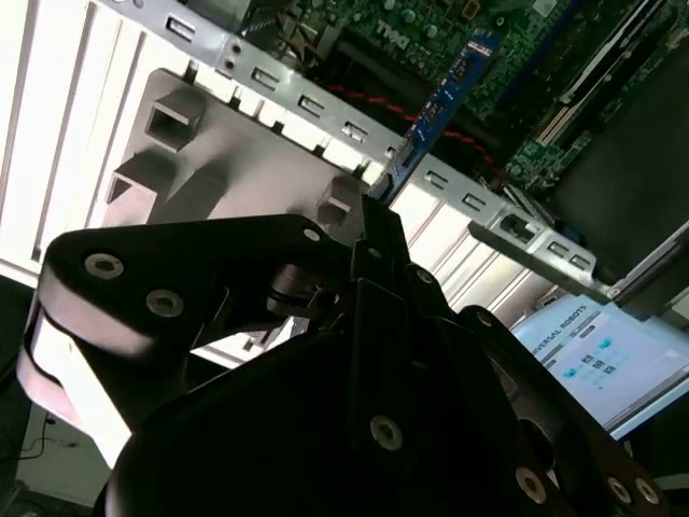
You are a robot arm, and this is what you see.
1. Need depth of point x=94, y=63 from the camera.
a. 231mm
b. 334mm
b.
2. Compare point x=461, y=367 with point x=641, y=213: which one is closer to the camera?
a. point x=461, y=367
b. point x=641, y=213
a.
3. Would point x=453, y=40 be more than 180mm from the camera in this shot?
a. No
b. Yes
b.
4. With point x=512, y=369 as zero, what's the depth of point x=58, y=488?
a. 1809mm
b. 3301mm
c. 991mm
a.
